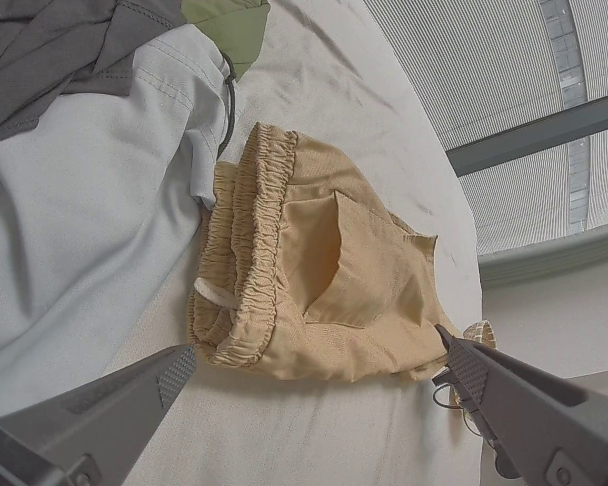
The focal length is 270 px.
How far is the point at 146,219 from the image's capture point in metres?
0.15

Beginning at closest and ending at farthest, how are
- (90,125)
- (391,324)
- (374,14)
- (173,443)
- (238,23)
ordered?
(90,125) → (173,443) → (238,23) → (391,324) → (374,14)

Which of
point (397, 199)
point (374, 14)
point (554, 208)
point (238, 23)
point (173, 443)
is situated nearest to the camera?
point (173, 443)

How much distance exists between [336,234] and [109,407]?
18.8 cm

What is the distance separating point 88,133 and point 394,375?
1.394 feet

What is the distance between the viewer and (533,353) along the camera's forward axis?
142.2 centimetres

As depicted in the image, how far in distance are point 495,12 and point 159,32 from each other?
50.37 inches

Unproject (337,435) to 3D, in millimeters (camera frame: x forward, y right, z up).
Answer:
(257, 33, -204)

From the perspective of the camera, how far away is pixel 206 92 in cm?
17.3

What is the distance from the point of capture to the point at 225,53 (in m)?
0.20

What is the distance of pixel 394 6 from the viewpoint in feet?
2.64

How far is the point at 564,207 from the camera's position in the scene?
4.059 feet

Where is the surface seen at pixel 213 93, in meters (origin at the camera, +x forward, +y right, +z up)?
(0.173, -0.066, 0.105)

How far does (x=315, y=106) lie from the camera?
0.33 m

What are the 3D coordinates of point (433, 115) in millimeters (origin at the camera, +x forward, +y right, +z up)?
(1176, 646, 623)

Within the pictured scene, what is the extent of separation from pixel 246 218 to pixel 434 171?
780mm

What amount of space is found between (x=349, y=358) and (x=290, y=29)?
41.4cm

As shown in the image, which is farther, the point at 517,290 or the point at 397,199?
the point at 517,290

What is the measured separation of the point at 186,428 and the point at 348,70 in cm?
52.8

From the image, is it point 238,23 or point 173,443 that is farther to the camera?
point 238,23

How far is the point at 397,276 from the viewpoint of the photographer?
0.31m

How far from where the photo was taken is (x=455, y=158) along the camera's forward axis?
128.8cm

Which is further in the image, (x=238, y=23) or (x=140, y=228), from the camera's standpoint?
(x=238, y=23)
